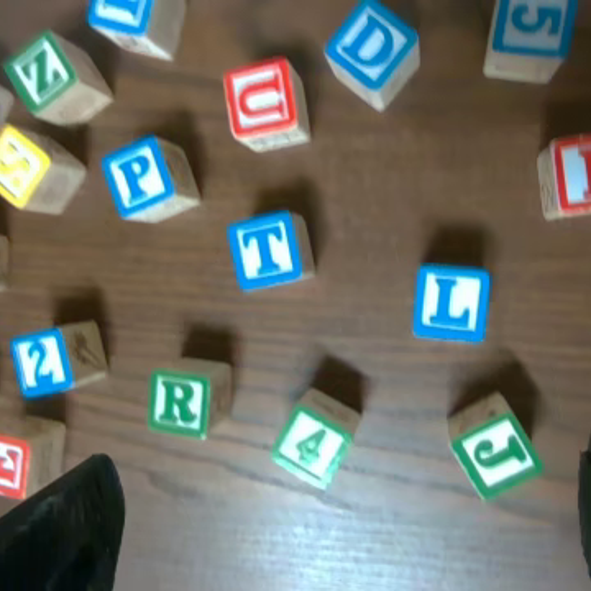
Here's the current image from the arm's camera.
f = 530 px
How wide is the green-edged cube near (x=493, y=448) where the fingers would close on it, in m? 0.030 m
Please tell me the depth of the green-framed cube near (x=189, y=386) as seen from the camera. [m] Its depth is about 0.248 m.
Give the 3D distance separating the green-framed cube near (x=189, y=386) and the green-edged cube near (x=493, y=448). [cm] About 13.9 cm, straight-line.
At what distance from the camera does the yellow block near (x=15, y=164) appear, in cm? Estimated at 25.6 cm.
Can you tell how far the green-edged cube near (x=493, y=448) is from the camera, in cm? I'd estimate 22.7 cm.
